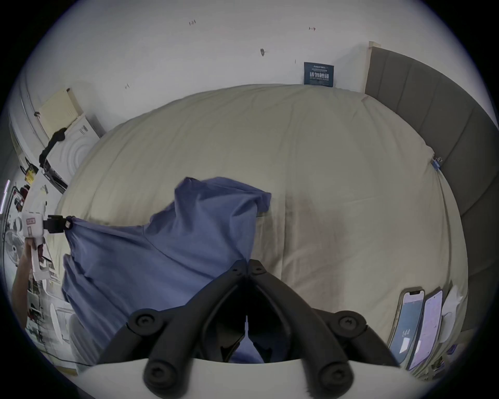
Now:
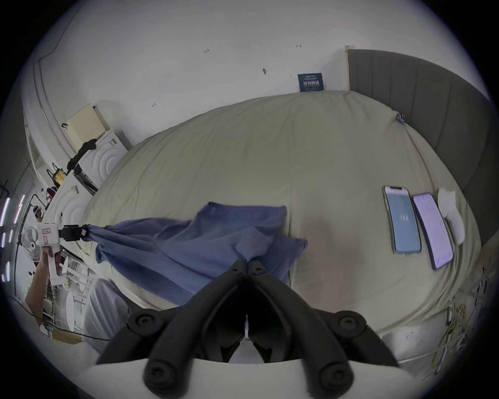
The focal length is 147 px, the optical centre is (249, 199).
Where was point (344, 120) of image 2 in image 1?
[371, 150]
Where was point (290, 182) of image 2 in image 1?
hidden
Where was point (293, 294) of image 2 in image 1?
on the gripper
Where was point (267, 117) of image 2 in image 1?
[256, 121]
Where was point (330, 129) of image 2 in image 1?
[352, 166]
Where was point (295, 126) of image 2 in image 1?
[298, 149]
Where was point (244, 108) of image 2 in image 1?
[229, 98]
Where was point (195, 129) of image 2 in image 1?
[162, 125]
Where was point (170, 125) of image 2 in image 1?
[145, 110]
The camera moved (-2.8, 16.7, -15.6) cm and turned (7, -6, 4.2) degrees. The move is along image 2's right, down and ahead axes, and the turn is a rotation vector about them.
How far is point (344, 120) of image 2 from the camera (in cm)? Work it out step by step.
In image 1: (371, 150)
Lens distortion: too large to triangulate
Depth by eye ≈ 39.3 cm
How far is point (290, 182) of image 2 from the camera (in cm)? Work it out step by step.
In image 1: hidden, so can't triangulate
Depth by eye ≈ 30.2 cm
